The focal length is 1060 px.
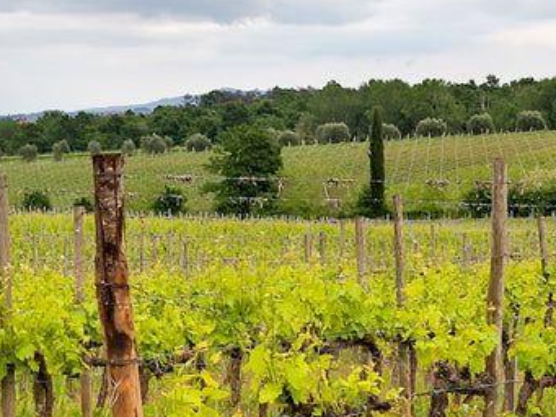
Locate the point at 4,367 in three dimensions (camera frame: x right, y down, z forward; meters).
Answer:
(-2.07, 1.20, 7.88)

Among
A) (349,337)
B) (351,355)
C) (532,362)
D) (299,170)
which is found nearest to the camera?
(532,362)

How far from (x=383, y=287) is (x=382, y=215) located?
41698mm

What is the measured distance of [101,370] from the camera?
11.8m

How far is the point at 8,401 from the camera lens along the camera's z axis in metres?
7.85

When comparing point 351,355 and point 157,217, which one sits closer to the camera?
point 351,355

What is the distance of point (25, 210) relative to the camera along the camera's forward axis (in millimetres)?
46918

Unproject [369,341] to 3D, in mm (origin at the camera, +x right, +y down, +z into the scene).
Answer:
(822, 1205, 9536)

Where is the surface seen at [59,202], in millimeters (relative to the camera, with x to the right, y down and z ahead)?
(-11463, -281, 55134)

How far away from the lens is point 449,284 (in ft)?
32.7

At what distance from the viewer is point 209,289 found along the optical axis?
34.4 ft

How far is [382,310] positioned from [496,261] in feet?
6.01

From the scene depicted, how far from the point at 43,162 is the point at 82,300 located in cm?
6965

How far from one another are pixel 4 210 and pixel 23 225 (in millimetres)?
27707

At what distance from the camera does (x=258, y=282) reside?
10132 mm

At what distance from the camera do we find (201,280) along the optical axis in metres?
10.7

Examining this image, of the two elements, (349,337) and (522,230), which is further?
(522,230)

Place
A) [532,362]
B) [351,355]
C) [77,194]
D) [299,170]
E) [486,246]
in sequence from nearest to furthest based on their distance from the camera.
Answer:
[532,362], [351,355], [486,246], [77,194], [299,170]

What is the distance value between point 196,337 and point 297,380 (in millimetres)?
3439

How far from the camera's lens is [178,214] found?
4887 centimetres

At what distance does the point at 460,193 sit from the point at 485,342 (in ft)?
163

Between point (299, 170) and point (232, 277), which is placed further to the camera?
point (299, 170)

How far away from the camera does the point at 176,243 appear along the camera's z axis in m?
34.2
